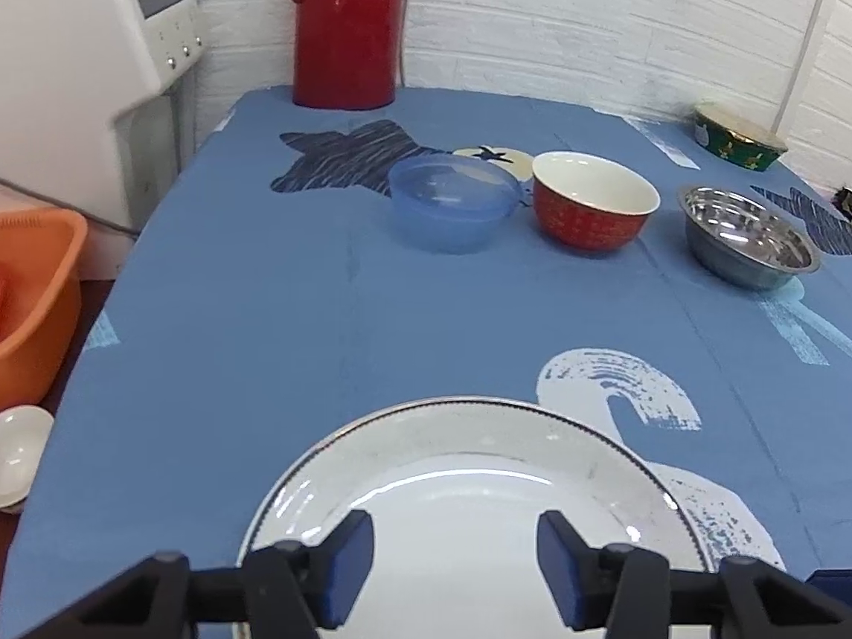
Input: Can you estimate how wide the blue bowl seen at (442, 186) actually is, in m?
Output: 0.088 m.
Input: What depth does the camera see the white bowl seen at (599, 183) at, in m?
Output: 0.463 m.
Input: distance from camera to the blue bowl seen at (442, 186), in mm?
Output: 437 mm.
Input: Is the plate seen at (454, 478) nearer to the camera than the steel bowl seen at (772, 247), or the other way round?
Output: The plate.
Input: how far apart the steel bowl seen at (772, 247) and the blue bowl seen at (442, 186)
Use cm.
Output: 32.1 cm.
